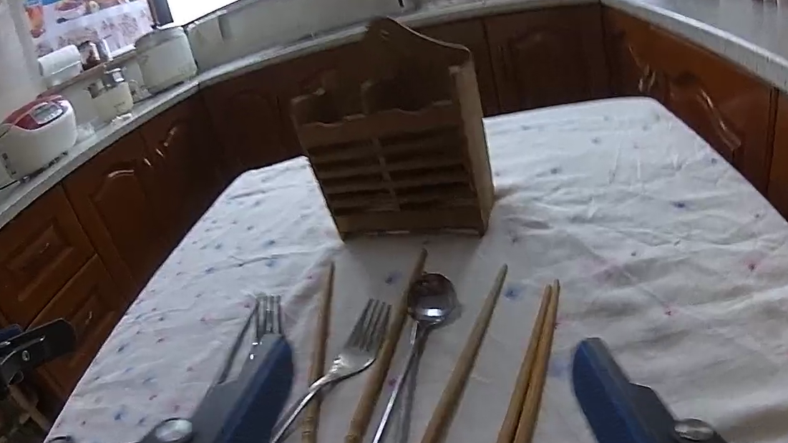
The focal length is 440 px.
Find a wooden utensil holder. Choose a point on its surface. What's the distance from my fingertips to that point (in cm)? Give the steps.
Where the fingertips would meet: pixel (432, 345), depth: about 12.9 cm
Wooden utensil holder: pixel (391, 134), depth: about 34.0 cm
Ahead = object depth - fingertip depth = 34.0 - 12.9 = 21.1 cm
Right of the fingertips: about -3.1 cm
Down from the fingertips: about -10.6 cm
Distance = sqrt(ahead^2 + right^2 + down^2) = sqrt(21.1^2 + (-3.1)^2 + (-10.6)^2) = 23.8 cm
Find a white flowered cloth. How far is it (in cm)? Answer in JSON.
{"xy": [673, 260], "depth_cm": 27.9}
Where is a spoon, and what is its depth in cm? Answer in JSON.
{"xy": [430, 295], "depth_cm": 28.9}
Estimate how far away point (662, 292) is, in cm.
25.9
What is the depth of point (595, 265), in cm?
29.8
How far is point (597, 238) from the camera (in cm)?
32.3
